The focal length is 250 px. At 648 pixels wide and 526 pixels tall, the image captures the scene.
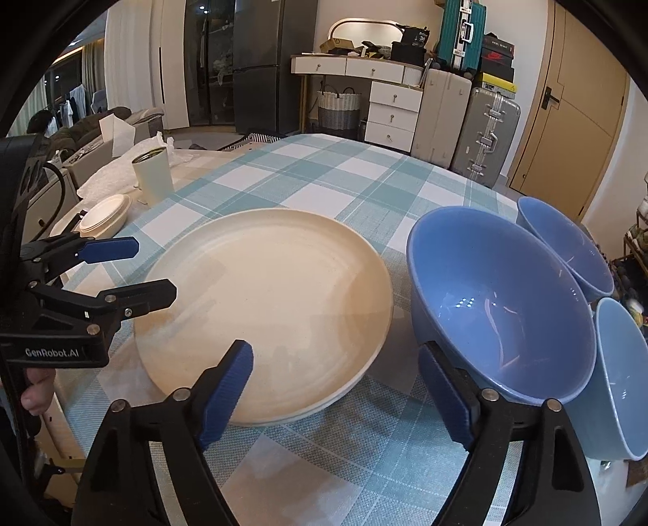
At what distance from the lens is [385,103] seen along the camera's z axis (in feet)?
5.122

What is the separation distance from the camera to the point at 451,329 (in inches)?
8.17

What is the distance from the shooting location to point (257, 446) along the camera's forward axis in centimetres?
14.3

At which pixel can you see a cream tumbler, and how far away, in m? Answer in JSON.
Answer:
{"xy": [153, 174], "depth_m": 0.410}

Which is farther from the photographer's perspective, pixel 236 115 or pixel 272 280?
pixel 236 115

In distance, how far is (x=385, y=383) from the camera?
0.186 metres

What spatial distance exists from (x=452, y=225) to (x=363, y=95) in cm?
225.6

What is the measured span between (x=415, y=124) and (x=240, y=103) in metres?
1.753

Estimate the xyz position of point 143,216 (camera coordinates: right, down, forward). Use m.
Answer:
(-0.328, -0.110, 0.319)

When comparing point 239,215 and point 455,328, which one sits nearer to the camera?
point 455,328

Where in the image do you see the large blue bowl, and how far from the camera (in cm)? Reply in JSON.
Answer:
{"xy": [501, 307], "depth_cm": 21.5}

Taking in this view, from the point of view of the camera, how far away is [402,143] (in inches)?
68.94

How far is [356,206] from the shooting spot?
1.165 ft

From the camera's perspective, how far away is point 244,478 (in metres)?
0.125

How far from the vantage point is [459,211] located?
0.657ft

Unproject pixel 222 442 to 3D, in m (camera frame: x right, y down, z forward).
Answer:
(-0.083, 0.118, 0.140)

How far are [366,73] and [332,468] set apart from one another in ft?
7.237

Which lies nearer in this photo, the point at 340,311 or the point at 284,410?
the point at 284,410

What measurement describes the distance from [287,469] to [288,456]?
0.034 feet
